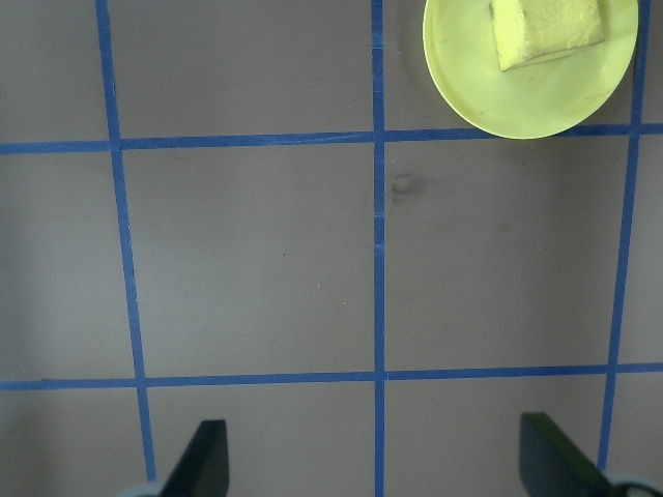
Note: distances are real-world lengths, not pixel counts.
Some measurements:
### How far are point 165,189 and point 131,167 from each other? Roughly is fine.
Approximately 37 millimetres

### How far from the camera would you say point 131,167 is? Roughly is fine.
Approximately 446 millimetres

### Range to point 155,221? Roughly is fine.
Approximately 456 millimetres

### How far back from the lens is point 586,141? Roughly is fine.
Approximately 443 millimetres

### What is the depth value of point 503,377? Roughly is fine.
Approximately 492 millimetres

### Quick one: depth of point 148,81? Roughly is fine.
Approximately 430 millimetres

